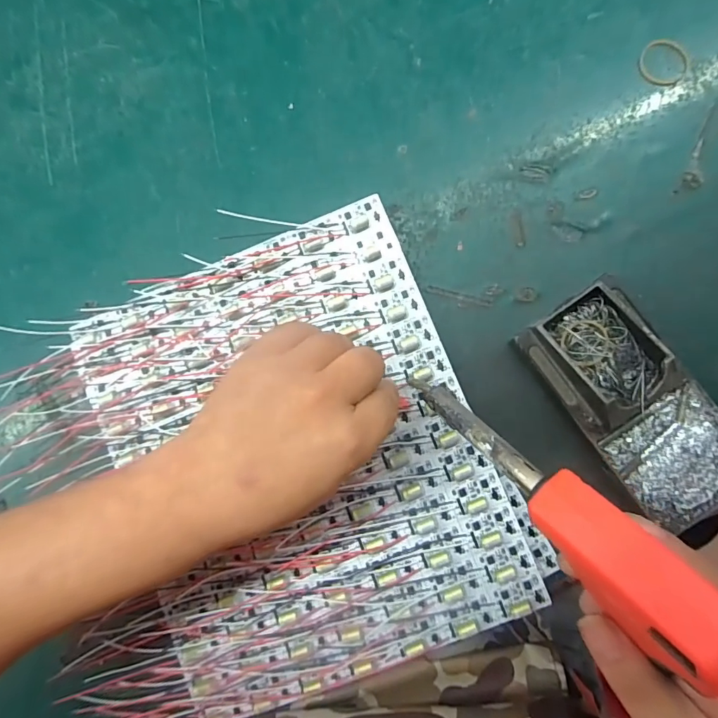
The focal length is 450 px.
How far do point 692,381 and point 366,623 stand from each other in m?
0.261

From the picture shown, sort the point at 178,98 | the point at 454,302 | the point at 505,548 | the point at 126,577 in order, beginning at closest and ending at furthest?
1. the point at 126,577
2. the point at 505,548
3. the point at 454,302
4. the point at 178,98

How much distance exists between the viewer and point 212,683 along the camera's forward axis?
0.312m

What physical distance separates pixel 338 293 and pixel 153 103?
22.6 cm

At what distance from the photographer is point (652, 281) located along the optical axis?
0.293m

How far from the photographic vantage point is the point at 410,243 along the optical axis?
32.3cm

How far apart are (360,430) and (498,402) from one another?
0.136 meters

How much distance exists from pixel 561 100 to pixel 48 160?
15.89 inches

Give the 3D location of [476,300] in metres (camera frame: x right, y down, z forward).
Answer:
(0.085, -0.042, 0.313)

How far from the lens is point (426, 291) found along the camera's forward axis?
0.318 m

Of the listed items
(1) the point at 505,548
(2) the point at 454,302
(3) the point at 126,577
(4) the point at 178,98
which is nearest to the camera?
(3) the point at 126,577

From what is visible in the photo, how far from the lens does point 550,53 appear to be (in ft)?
1.018

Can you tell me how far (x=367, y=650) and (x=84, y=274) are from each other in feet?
1.122

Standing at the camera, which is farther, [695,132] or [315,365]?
[695,132]

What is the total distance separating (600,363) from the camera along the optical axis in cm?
28.1

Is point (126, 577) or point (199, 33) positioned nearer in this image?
point (126, 577)

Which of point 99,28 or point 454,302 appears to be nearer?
point 454,302

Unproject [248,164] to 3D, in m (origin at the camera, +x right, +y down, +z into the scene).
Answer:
(-0.084, -0.152, 0.346)

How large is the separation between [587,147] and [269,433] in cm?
29.0

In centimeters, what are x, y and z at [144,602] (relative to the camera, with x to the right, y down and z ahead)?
(-14.2, 16.3, 31.7)

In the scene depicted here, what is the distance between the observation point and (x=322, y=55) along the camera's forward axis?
33.9cm

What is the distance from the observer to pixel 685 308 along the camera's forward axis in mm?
288

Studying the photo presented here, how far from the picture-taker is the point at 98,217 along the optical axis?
365mm
